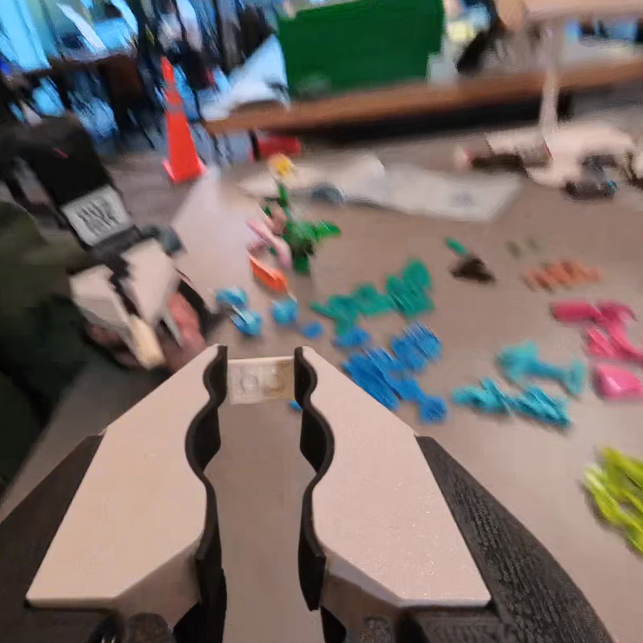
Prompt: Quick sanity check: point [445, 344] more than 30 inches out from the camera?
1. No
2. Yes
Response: 1.

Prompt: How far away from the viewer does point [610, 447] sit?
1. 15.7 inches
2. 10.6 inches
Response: 2.

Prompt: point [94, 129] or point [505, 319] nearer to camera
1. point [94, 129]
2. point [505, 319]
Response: 2.

